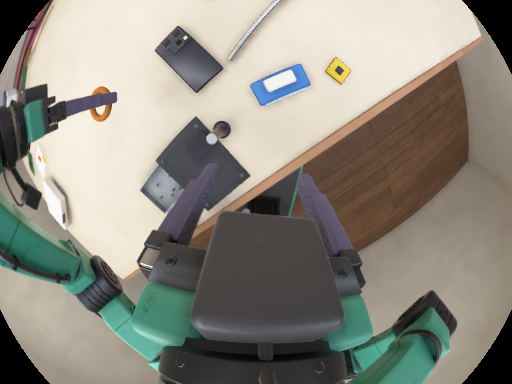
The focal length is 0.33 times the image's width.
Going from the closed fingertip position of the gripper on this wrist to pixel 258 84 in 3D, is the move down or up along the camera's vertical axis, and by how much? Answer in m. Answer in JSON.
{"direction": "up", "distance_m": 0.184}

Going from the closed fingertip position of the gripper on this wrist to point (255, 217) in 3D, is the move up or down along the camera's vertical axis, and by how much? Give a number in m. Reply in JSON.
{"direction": "down", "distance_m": 0.024}

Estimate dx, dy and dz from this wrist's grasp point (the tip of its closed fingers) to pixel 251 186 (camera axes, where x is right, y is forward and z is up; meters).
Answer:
(-0.013, 0.231, -0.004)

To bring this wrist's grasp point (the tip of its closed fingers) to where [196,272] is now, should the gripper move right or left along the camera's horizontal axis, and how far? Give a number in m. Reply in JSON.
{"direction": "left", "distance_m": 0.023}

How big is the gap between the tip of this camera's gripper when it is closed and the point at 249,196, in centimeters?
24.1

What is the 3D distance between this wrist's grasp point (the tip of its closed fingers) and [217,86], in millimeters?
235

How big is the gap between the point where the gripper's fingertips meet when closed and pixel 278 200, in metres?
0.888

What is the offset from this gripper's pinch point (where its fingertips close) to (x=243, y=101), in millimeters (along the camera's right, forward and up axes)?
(-27, 131, 160)

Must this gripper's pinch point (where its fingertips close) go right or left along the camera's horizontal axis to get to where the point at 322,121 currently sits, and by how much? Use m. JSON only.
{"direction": "right", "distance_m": 0.136}

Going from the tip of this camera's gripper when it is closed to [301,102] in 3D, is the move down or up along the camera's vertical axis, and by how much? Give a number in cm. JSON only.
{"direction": "up", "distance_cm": 16.0}

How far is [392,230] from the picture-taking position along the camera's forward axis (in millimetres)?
1558

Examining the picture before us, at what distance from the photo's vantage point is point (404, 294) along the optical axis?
980 mm

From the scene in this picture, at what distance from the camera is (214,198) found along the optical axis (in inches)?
15.44

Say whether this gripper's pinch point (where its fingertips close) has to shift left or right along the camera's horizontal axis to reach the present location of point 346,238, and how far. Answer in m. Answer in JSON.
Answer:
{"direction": "right", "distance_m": 0.051}

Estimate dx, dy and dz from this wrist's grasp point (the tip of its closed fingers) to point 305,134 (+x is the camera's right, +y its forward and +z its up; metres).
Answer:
(0.101, 0.162, 0.103)

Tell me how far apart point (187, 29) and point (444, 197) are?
268.0 cm

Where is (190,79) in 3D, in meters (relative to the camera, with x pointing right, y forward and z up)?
(-0.128, 0.265, 0.220)

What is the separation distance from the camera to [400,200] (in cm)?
133.6

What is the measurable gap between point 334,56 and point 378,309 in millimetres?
1972

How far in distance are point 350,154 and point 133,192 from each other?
52.24 inches
